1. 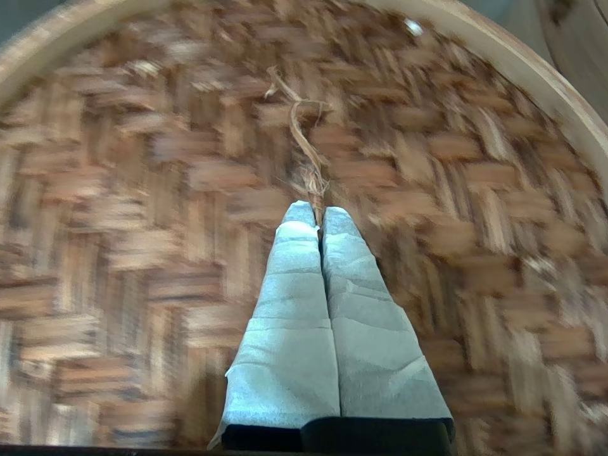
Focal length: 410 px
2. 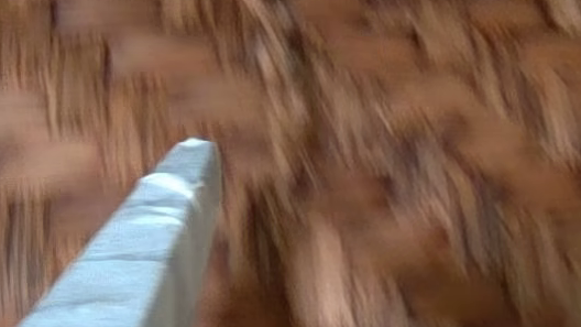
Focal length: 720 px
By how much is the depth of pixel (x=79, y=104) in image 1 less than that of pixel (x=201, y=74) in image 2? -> 27mm.
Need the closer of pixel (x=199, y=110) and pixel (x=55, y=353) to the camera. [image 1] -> Pixel (x=55, y=353).
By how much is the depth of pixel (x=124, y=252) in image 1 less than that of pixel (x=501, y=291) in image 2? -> 24mm.
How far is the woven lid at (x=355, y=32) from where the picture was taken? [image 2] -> 185mm.
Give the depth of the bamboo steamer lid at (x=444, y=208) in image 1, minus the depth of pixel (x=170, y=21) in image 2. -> -27mm.
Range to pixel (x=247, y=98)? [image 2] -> 177mm.
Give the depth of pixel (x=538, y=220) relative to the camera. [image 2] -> 167mm.
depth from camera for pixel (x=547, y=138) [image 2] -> 175mm.
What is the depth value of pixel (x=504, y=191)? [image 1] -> 165mm.
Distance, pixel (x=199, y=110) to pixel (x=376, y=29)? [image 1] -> 87mm.
